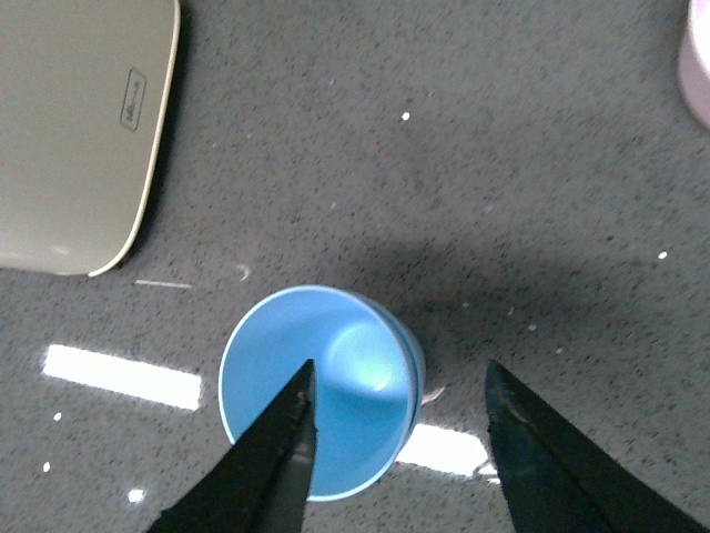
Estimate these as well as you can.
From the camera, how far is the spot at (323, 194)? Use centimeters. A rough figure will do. Approximately 28 cm.
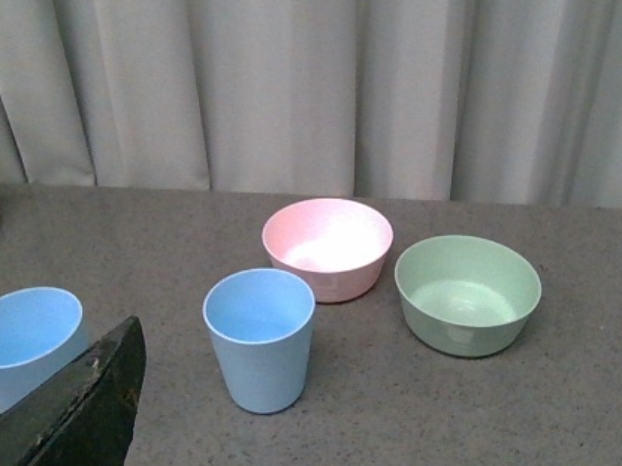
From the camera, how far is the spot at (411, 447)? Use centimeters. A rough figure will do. Approximately 41 cm.
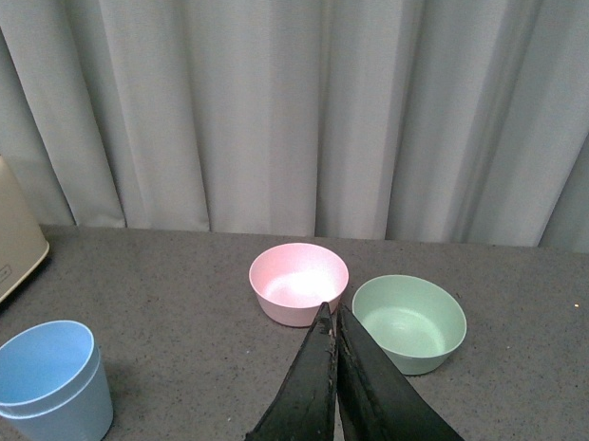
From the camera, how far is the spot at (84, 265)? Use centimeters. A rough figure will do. Approximately 54 cm.
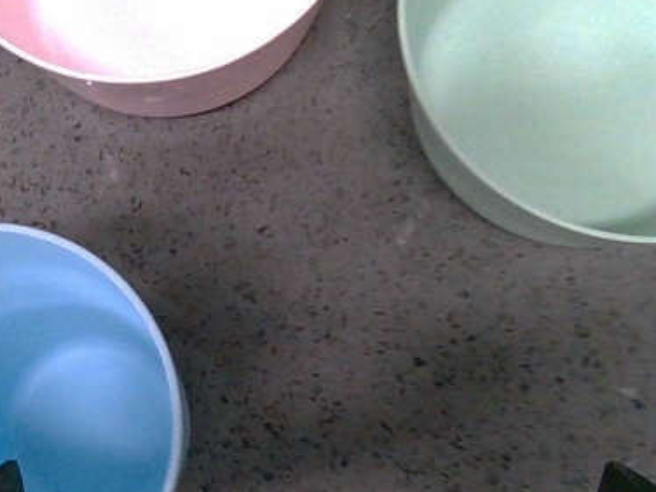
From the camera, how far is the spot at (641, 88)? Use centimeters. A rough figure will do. Approximately 23 cm.
